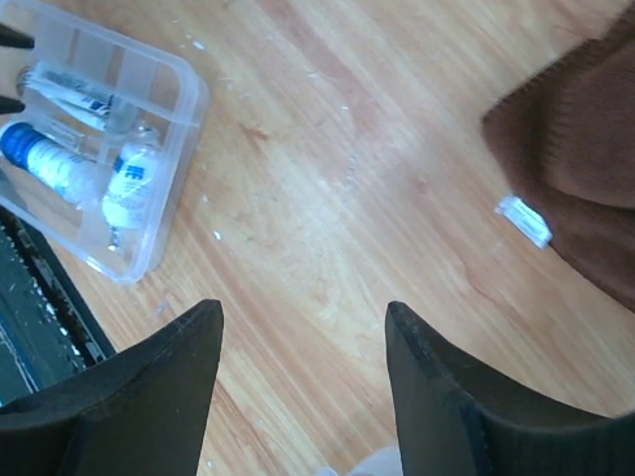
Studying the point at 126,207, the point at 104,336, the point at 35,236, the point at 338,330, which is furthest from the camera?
the point at 35,236

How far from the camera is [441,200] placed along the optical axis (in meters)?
0.27

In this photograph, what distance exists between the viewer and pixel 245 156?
326 millimetres

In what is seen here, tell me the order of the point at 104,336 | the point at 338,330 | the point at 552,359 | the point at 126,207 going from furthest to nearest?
the point at 104,336
the point at 126,207
the point at 338,330
the point at 552,359

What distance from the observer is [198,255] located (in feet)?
1.14

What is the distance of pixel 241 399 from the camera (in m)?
0.34

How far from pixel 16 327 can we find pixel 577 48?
18.58 inches

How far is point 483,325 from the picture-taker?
0.874ft

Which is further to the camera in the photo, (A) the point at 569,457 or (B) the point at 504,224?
(B) the point at 504,224

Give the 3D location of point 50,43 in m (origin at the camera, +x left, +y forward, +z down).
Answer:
(0.210, 0.399, -0.152)

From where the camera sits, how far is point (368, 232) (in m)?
0.29

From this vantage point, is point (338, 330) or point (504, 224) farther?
point (338, 330)

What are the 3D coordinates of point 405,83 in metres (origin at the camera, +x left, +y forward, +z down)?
(-0.048, 0.276, -0.084)

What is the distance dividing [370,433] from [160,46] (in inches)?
11.43

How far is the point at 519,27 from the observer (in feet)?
0.81

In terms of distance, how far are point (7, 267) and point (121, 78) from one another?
20.9 cm

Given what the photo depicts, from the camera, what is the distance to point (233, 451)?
13.72 inches

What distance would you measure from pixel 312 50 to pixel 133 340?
24.7cm

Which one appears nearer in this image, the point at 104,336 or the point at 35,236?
the point at 104,336

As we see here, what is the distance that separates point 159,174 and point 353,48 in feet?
0.47

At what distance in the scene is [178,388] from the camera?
0.353 feet

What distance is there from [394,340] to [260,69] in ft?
0.76

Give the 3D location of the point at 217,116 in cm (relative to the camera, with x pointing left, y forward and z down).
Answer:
(6.5, 33.3, -7.9)
